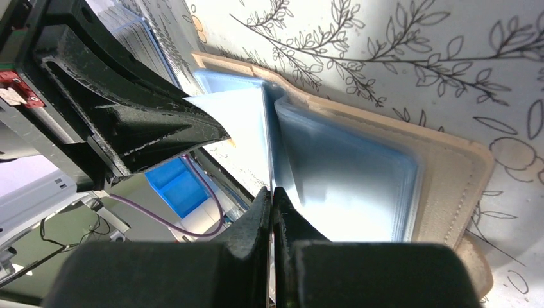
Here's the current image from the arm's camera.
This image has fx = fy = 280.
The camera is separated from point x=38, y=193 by 41.0 centimeters.
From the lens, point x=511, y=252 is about 8.4 centimeters away.
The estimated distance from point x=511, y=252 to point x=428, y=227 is 2.4 centimeters.
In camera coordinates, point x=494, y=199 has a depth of 7.6 centimeters.
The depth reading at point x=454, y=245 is 9.7 centimeters.
